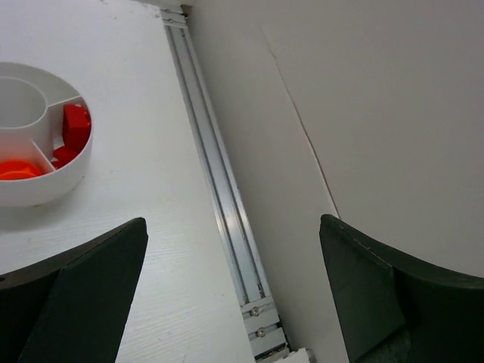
> Say how far the tool tip is from the bowl near (37,189). No need to be exact.
0.26 metres
> Is the aluminium rail near (218,189) left or right of the robot hand?
left
> How far does the hand need to go straight ahead to be even with the aluminium rail near (218,189)? No need to be exact.
0.24 metres
